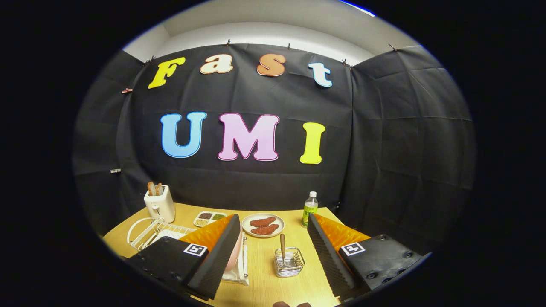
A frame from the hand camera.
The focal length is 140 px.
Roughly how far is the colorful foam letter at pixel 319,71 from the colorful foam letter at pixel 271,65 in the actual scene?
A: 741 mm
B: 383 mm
B: 383 mm
